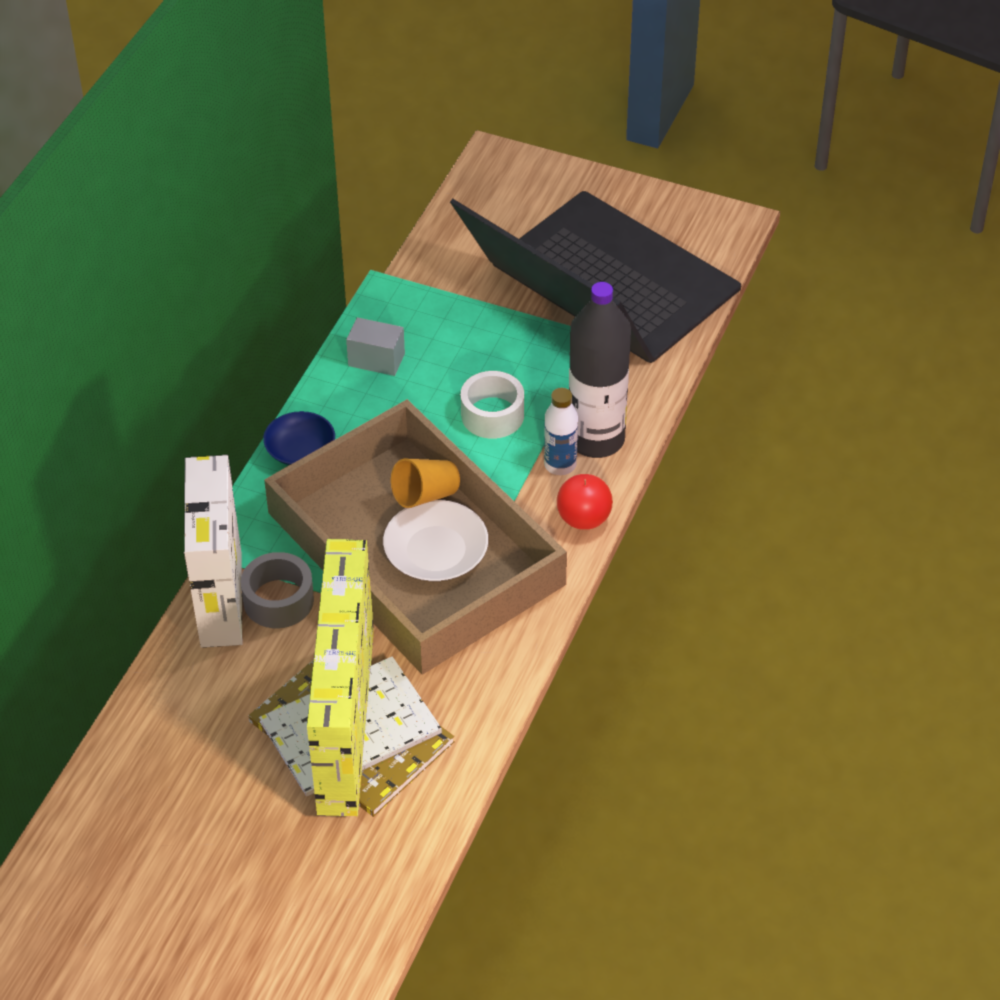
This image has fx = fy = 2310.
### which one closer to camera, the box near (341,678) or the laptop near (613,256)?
box

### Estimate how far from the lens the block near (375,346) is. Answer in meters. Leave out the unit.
3.57

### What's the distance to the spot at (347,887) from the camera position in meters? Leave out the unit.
3.01

